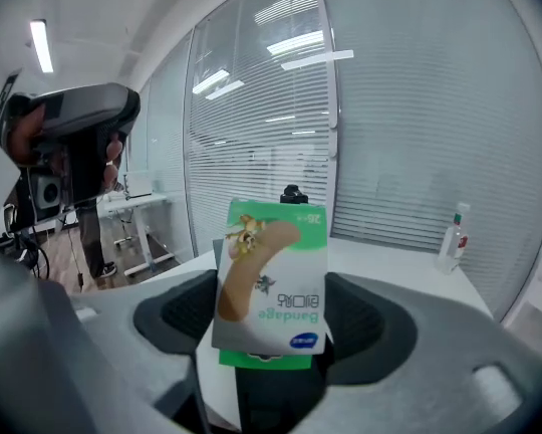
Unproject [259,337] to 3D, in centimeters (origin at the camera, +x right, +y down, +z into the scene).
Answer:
(-0.6, 7.0, 7.8)

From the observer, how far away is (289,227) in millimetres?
103

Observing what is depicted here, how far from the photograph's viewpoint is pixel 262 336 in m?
0.08

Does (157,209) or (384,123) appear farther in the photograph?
(157,209)

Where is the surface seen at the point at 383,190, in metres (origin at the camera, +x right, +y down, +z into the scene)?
(0.390, -0.081, 0.452)

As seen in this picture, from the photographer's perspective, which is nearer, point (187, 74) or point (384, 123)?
point (384, 123)

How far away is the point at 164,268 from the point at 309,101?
1.93 meters

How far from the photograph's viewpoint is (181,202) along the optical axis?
1.20 m

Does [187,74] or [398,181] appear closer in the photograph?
[398,181]

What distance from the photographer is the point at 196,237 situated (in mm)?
1266

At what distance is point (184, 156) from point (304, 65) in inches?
40.68

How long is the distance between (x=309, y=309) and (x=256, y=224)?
6.4 cm

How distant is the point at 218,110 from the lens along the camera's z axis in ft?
2.41

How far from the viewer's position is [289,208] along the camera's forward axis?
10.6 centimetres

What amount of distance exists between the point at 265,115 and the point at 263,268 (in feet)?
2.31

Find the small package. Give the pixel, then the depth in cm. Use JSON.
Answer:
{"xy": [271, 268], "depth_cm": 9.6}

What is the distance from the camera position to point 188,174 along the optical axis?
1.08 meters

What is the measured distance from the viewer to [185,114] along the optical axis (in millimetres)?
901
